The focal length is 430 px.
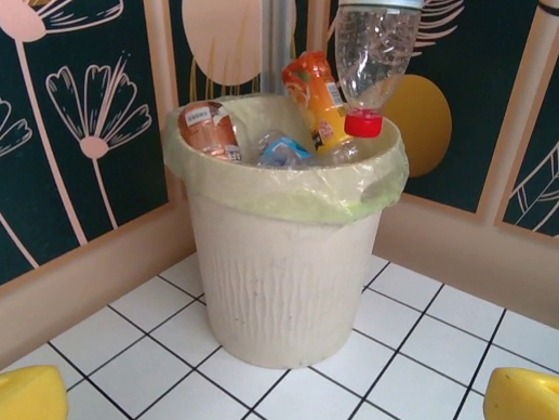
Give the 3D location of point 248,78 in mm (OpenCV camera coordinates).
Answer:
(-58, -243, 804)

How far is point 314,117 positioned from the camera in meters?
0.57

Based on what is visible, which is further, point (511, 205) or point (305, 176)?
point (511, 205)

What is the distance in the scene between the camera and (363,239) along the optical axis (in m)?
0.49

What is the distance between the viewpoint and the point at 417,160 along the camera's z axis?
0.76m

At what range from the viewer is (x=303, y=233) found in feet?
1.43

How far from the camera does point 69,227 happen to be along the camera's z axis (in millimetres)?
588

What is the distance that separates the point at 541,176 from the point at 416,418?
402 millimetres

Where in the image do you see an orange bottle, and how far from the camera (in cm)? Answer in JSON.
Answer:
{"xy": [317, 100], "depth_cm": 56.0}

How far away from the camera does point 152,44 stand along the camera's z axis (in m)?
0.61

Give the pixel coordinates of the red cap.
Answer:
[363,125]

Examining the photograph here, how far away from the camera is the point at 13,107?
485mm

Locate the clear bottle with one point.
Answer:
[374,46]

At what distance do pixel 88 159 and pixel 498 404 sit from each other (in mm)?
591

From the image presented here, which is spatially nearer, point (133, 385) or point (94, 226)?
point (133, 385)

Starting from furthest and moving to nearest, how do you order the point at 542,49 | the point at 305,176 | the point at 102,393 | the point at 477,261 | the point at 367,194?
the point at 477,261
the point at 542,49
the point at 102,393
the point at 367,194
the point at 305,176

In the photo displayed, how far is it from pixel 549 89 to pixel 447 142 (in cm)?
15.7

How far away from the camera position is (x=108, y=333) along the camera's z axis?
61.0 cm

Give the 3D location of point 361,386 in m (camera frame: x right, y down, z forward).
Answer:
(0.106, 0.229, 0.543)

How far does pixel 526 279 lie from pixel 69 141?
73.3 centimetres
